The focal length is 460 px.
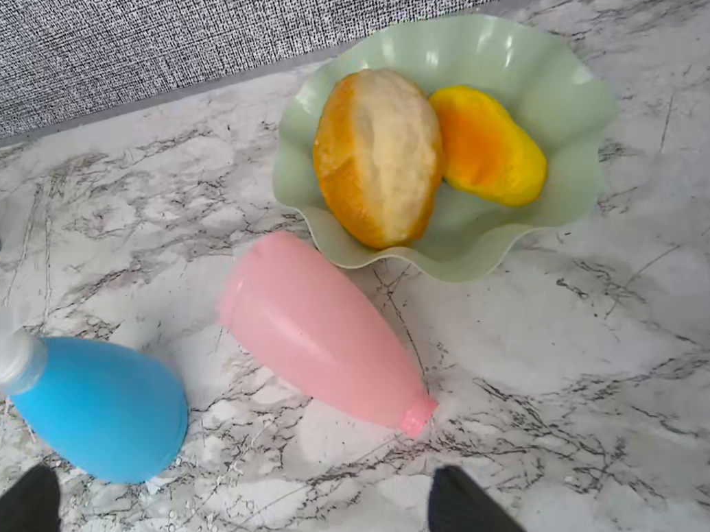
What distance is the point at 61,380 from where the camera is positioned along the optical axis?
0.793 ft

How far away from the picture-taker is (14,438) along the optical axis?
362 mm

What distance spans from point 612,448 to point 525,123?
208mm

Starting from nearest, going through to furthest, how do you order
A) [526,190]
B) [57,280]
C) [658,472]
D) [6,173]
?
[658,472] < [526,190] < [57,280] < [6,173]

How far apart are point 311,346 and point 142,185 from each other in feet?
1.022

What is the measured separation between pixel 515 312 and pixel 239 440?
0.690ft

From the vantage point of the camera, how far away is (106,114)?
54.8cm

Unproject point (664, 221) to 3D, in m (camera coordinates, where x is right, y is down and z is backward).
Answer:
(0.196, -0.030, -0.358)

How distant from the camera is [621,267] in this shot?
34.8 centimetres

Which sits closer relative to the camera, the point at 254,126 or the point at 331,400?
the point at 331,400

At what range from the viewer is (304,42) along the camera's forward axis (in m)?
0.516

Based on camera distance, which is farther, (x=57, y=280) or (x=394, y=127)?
(x=57, y=280)

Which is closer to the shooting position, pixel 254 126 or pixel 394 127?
pixel 394 127

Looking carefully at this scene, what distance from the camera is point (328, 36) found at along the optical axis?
51.2 cm

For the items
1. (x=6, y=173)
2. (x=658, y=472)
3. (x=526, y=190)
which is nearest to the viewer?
(x=658, y=472)

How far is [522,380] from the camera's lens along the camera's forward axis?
1.070 ft

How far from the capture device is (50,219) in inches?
18.94

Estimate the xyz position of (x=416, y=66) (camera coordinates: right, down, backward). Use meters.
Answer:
(0.047, -0.157, -0.399)

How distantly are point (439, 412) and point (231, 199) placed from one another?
260 millimetres

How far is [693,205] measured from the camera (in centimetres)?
36.0

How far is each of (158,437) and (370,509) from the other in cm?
14.6

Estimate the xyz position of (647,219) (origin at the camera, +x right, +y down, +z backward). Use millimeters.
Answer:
(188, -31, -361)

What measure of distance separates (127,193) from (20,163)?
0.223m
